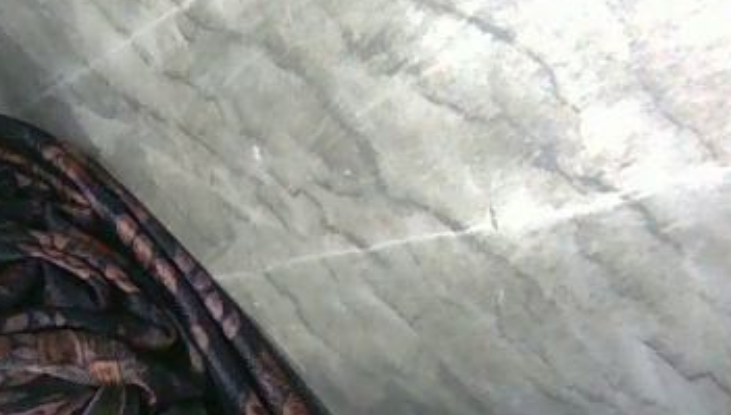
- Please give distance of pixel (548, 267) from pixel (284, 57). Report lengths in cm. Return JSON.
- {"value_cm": 3.6}
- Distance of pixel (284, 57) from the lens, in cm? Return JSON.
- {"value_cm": 10.2}
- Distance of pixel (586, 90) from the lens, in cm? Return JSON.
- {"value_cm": 8.1}
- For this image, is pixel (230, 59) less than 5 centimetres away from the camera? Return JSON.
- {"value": false}
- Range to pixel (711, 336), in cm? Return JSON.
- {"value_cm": 8.3}
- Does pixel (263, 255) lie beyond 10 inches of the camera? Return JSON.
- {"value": false}
